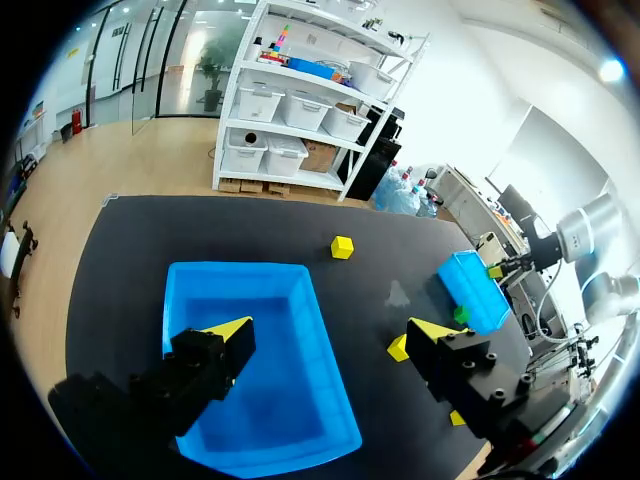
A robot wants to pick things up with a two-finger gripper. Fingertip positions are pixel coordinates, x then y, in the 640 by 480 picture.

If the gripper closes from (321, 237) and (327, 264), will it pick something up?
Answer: No

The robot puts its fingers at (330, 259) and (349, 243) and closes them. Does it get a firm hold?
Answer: Yes

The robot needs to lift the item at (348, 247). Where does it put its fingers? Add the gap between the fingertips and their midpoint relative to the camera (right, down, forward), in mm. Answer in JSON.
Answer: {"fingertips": [[328, 237], [354, 261]], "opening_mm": 68, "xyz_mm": [23, 10, 405]}

